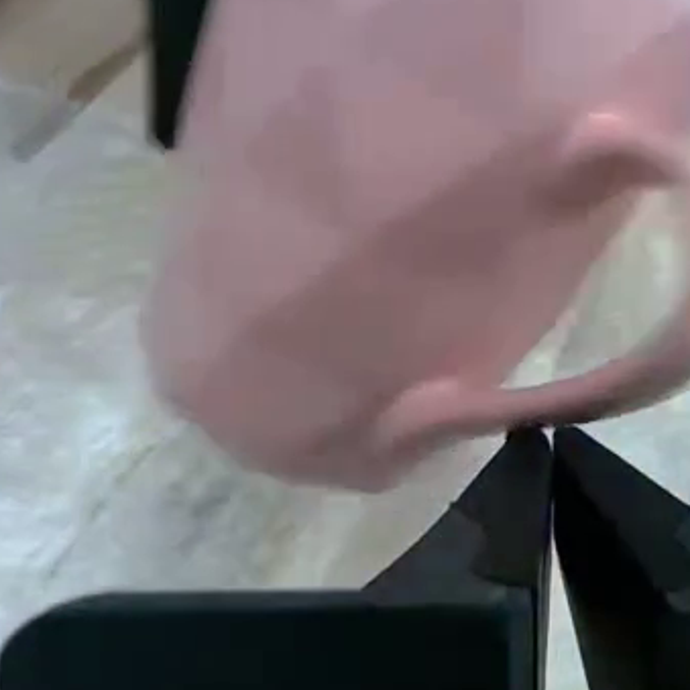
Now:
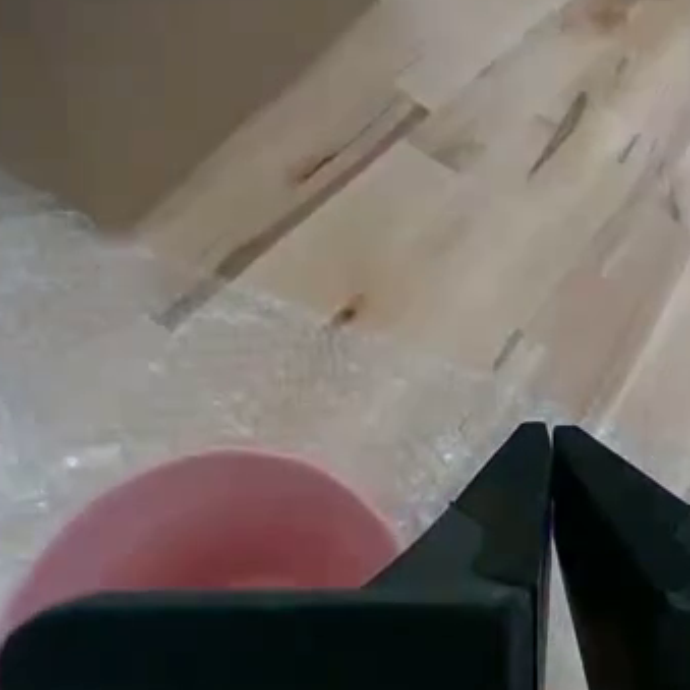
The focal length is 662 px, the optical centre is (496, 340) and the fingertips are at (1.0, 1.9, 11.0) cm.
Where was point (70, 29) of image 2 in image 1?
out of view
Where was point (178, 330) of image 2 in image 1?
[38, 163]
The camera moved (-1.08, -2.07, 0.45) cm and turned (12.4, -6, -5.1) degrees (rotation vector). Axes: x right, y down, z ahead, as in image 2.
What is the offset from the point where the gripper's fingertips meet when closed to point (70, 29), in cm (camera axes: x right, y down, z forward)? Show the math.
In image 1: out of view, so can't triangulate
Estimated depth ≈ 22.9 cm
Right of the camera ≈ -15.0 cm
Down from the camera ≈ -10.9 cm
Offset = (right, down, depth) - fingertips = (-15.0, -10.9, 22.9) - (1.0, 1.9, 11.0) = (-16.0, -12.8, 11.9) cm
Between the fingers? no
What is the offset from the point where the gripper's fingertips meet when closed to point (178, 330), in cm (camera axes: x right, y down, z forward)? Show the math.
In image 1: (38, 163)
Lens distortion: small
Corrected for the turn = (38, 163) rotated by (-12.4, 6, 5.1) degrees = (158, 283)
Parallax in y = 283 - 330 = -47 px
Pixels from centre = 283 - 340 = -57 px
Depth = (focal length * move down - pixels from centre * move ahead) / parallax = (662 * (-2.07) - (-57) * 0.45) / (-47) = (-1370.34 - (-25.65)) / (-47) = -1344.69 / (-47) = 28.6 cm
Right of the camera = (x - centre x) * depth / focal length = (178 - 496) * 28.6 / 662 = -13.7 cm
Down from the camera = (y - centre y) * depth / focal length = (330 - 340) * 28.6 / 662 = -0.4 cm
Offset = (right, down, depth) - fingertips = (-13.7, -0.4, 28.6) - (1.0, 1.9, 11.0) = (-14.7, -2.3, 17.6) cm
Between the fingers? no
